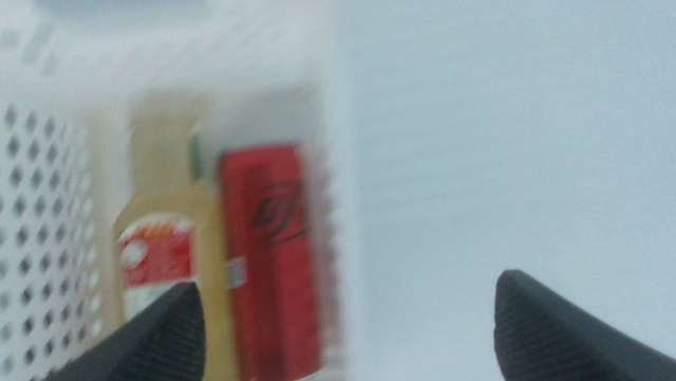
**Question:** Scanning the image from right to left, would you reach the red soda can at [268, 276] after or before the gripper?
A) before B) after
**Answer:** B) after

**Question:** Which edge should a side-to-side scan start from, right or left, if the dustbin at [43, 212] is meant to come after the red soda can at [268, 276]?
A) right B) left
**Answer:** A) right

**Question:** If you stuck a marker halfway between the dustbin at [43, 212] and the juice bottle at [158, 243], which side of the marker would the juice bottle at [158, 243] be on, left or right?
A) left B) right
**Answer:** B) right

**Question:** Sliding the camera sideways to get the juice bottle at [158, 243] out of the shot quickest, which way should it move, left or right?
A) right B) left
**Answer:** A) right

